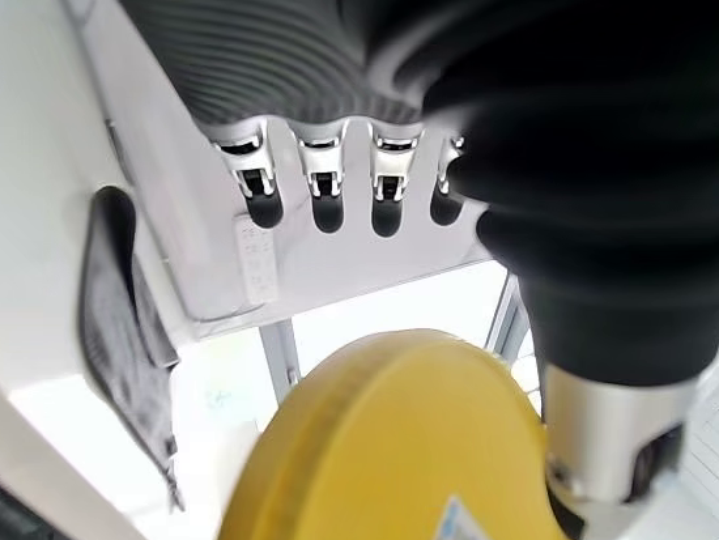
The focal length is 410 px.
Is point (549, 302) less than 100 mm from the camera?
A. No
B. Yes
B
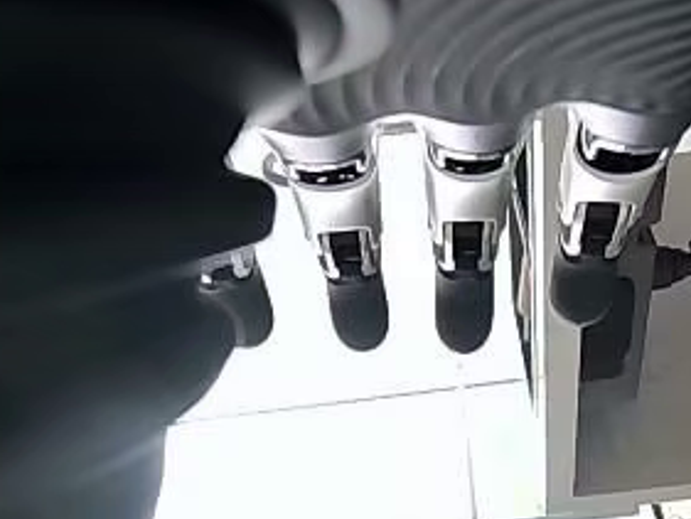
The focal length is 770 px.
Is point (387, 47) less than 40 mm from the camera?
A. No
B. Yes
A
